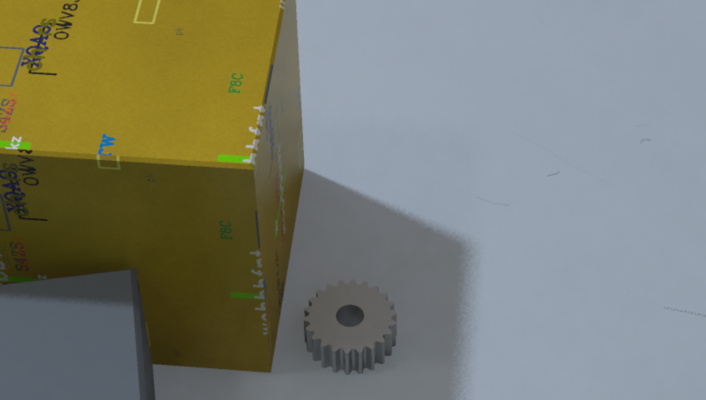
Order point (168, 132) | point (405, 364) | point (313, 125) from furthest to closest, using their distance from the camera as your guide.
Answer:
point (313, 125) > point (405, 364) > point (168, 132)

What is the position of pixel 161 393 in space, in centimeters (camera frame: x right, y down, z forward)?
(-4.6, 4.7, 41.0)

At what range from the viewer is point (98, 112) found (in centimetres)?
37.0

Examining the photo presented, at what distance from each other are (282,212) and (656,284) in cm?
9.7

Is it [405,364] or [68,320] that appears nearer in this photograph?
[68,320]

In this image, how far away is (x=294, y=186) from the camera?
1.435 ft

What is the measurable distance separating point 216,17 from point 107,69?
29 millimetres

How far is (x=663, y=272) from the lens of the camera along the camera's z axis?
1.421 feet

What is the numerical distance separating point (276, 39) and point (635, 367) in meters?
0.119

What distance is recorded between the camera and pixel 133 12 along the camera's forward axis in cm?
39.1

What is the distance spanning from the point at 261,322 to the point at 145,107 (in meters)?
0.061

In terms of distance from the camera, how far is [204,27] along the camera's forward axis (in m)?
0.388

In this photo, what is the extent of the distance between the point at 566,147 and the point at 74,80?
149 mm

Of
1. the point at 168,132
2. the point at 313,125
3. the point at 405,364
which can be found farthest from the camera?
the point at 313,125

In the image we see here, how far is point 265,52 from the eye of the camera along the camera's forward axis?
0.382 metres

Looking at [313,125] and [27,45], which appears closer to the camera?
[27,45]

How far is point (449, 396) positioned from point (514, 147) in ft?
0.279

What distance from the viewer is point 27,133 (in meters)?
0.366

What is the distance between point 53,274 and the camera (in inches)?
15.45

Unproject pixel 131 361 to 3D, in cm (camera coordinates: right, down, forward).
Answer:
(-4.8, 3.5, 36.8)

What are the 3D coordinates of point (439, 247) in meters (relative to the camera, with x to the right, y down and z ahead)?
(0.022, 0.012, 0.440)

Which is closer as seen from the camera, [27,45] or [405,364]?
[27,45]

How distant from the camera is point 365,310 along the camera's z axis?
0.415m
